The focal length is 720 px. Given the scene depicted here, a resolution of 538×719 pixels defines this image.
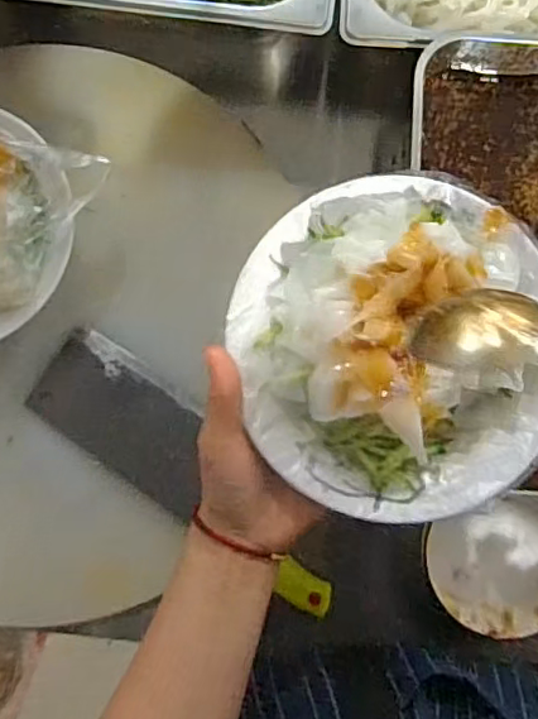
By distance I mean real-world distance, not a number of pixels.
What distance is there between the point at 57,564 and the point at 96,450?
0.310 ft

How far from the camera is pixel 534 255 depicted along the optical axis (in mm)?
403

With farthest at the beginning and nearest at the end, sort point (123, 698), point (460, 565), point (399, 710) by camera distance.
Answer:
point (460, 565)
point (399, 710)
point (123, 698)

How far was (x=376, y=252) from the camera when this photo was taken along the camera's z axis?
1.222 ft

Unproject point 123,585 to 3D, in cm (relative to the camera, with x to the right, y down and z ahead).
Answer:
(-11.4, 17.4, 59.5)

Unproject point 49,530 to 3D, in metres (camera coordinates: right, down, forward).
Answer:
(-0.176, 0.133, 0.603)

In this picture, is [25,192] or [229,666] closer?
[229,666]

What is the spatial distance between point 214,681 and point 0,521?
0.864 ft

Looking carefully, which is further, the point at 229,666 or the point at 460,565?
the point at 460,565

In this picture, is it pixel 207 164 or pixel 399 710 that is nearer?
pixel 399 710

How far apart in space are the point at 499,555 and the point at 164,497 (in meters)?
0.27

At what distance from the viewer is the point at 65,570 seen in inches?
23.71

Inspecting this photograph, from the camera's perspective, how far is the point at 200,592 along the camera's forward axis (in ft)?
1.41

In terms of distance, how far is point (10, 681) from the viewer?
126.9cm

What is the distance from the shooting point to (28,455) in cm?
60.0

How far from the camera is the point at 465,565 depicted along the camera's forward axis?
1.880 feet

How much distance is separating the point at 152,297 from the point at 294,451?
0.25 meters

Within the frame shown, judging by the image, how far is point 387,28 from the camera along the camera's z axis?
495mm

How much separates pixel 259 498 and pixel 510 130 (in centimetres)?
33.8

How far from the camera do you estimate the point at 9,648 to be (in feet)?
4.12

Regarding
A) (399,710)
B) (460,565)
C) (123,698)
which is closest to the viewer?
(123,698)

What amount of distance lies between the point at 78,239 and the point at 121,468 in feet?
0.62

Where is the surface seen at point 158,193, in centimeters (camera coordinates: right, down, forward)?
(-9.4, -14.2, 59.8)
